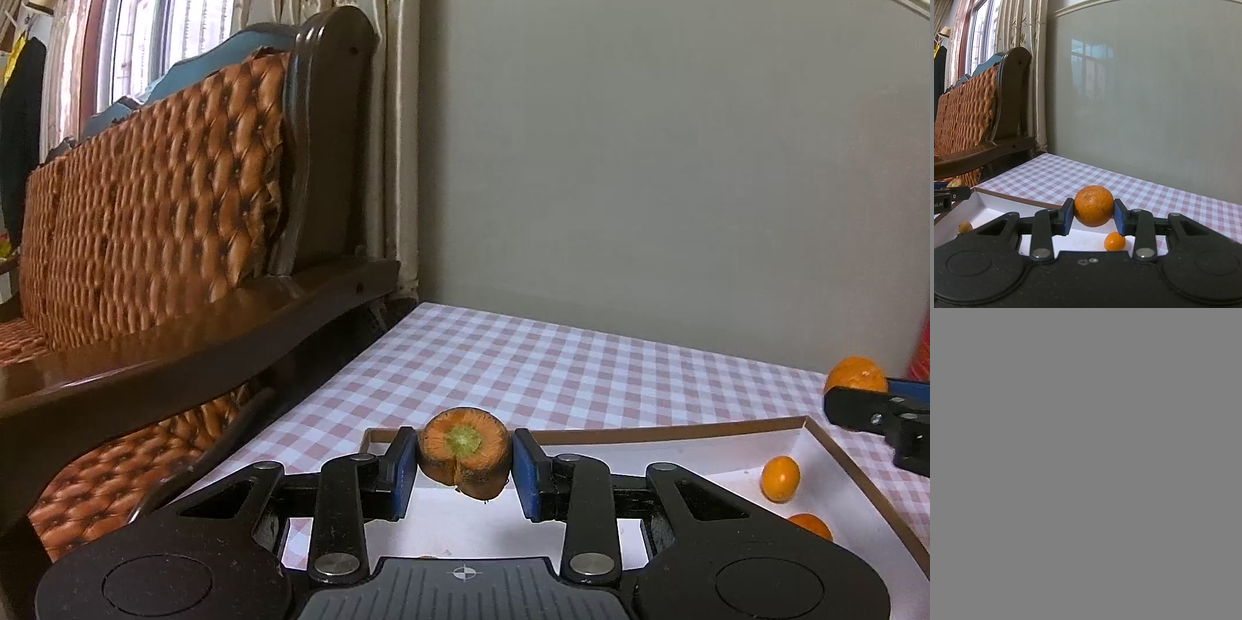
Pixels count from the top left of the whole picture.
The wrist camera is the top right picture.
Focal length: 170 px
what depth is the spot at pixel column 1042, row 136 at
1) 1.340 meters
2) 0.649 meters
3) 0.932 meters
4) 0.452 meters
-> 2
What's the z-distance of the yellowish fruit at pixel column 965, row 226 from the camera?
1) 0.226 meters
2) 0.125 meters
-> 1
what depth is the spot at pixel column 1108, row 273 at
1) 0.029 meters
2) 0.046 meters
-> 2
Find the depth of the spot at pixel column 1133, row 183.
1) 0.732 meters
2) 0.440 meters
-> 2
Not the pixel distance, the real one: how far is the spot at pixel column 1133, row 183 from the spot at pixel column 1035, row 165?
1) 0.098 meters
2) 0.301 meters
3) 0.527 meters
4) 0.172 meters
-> 2
